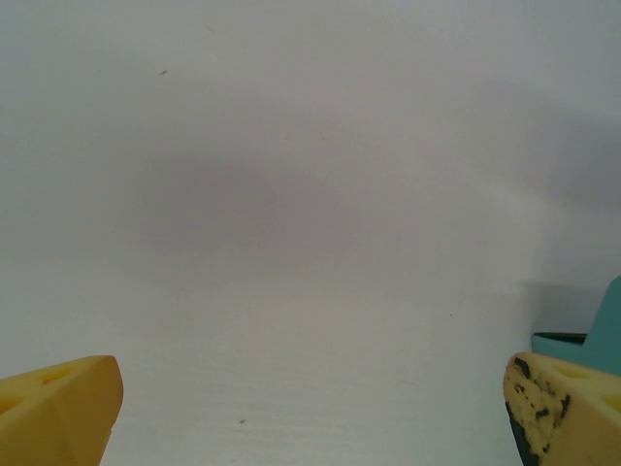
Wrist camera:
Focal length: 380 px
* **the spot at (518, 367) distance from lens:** 9 centimeters
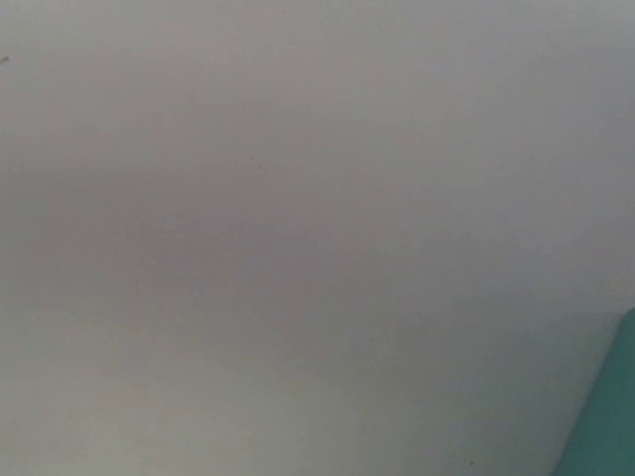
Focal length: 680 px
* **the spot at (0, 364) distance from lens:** 18 centimeters
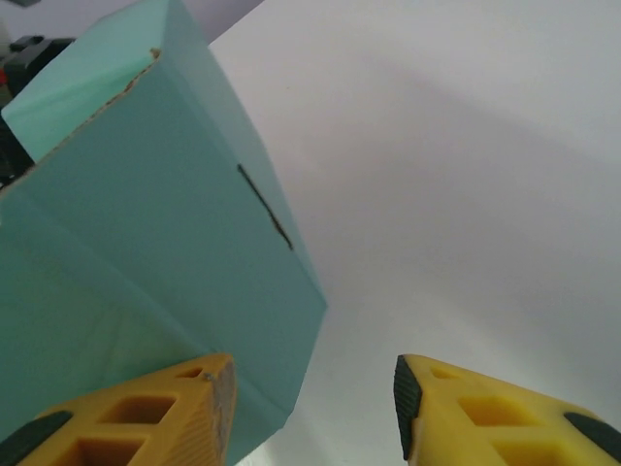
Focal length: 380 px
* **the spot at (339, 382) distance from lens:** 27 centimeters
